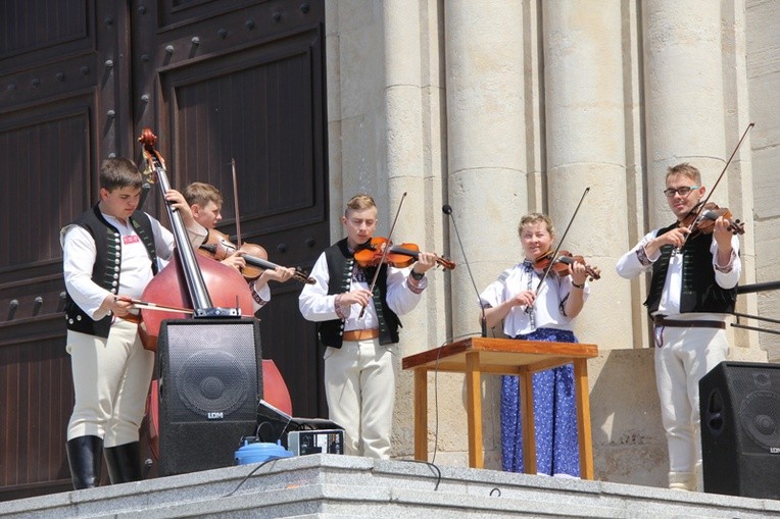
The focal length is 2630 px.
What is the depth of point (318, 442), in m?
8.995
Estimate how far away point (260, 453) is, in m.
8.780
